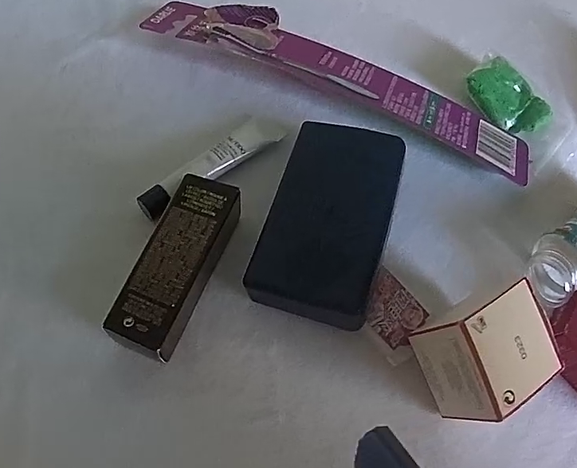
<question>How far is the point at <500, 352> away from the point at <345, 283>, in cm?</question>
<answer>6.6 cm</answer>
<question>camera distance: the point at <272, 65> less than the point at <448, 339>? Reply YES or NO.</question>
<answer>NO</answer>
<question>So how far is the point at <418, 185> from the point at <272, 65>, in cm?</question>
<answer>10.6 cm</answer>
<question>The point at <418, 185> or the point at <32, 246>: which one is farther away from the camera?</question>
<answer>the point at <418, 185></answer>
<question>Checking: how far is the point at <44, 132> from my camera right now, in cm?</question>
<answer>24.5 cm</answer>
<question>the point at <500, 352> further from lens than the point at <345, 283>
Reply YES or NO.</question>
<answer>NO</answer>
